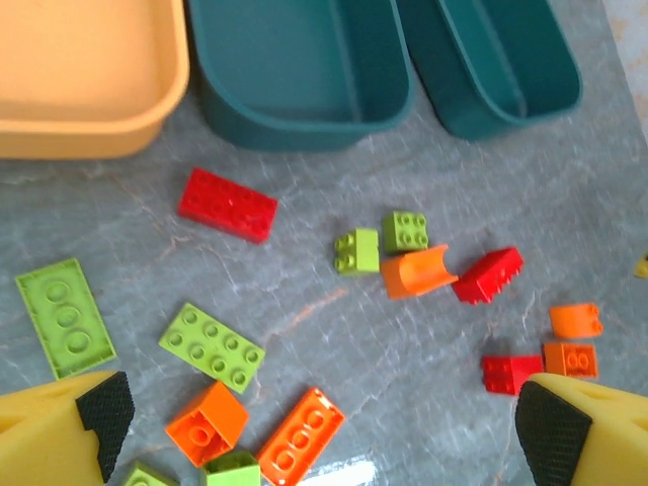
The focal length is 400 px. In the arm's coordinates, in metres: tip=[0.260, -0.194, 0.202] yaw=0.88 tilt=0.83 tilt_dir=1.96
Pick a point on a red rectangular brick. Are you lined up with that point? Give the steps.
Red rectangular brick: pixel (228, 204)
Where the gripper would land if lowered straight down: (197, 364)
Offset right in the image ≈ 0.012 m
Offset up in the image ≈ 0.107 m
Image right, in the arm's axes = (cos(yaw), sin(yaw)) = (cos(0.88), sin(0.88)) = (0.637, 0.771)
Image up, in the arm's axes = (-sin(yaw), cos(yaw)) = (-0.771, 0.637)
Move = offset right × image right + offset up × image up = 0.012 × (0.637, 0.771) + 0.107 × (-0.771, 0.637) = (-0.075, 0.077) m
Target = tip + move = (0.260, -0.194) + (-0.075, 0.077) = (0.185, -0.117) m
Length of the move = √((-0.075)² + 0.077²) = 0.107 m
Lined up (within 0.02 m)? 0.107 ≥ 0.02, so no
